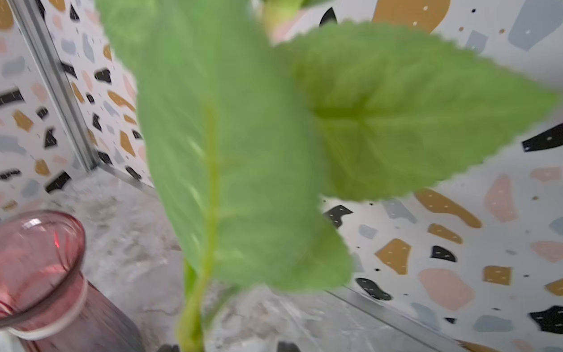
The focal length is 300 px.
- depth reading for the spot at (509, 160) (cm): 30.2
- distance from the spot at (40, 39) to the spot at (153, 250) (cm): 41.0
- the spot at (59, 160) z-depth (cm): 58.8
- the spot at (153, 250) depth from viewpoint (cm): 47.0
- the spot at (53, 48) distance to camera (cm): 50.3
